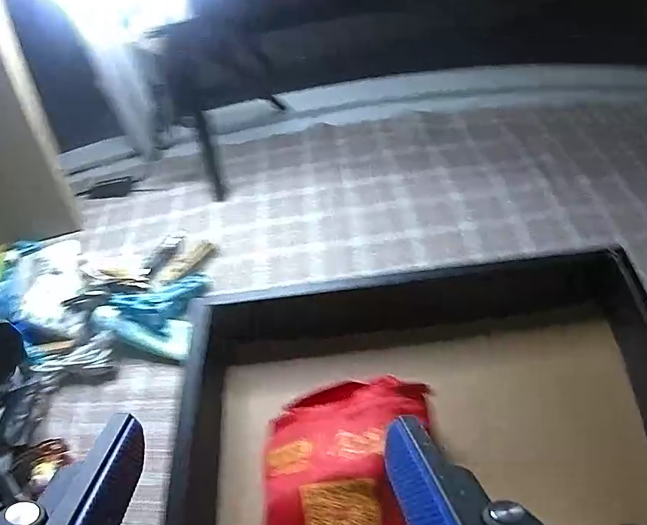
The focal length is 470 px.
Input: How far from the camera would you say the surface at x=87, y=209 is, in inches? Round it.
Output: It's 20 inches away.
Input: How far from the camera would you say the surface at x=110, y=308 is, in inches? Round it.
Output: It's 14 inches away.
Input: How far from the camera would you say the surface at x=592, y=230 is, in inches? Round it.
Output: It's 15 inches away.
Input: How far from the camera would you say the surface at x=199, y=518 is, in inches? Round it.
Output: It's 9 inches away.
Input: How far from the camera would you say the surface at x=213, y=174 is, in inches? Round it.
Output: It's 18 inches away.
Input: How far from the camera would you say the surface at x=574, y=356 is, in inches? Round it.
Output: It's 12 inches away.
